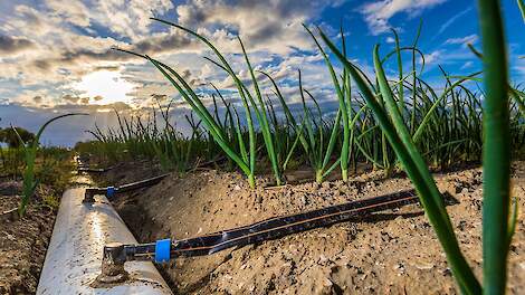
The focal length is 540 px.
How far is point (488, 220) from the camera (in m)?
0.306
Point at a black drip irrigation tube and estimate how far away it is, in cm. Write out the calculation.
Pixel: (235, 235)
Endpoints: (104, 248), (456, 201)
Size in pixels = √((456 − 104)² + (248 − 201)²) = 355 px
Physical size ≈ 42.3 cm
Depth = focal length × physical size ÷ size in pixels = 540 × 42.3 ÷ 355 = 64.3 cm
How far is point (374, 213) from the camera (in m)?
0.669
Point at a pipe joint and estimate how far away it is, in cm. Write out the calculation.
Pixel: (113, 264)
Endpoints: (111, 283), (116, 243)
Size in pixels = √((116 − 111)² + (283 − 243)²) = 40 px
Physical size ≈ 4.8 cm
Depth = focal length × physical size ÷ size in pixels = 540 × 4.8 ÷ 40 = 64.8 cm
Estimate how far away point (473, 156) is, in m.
0.866
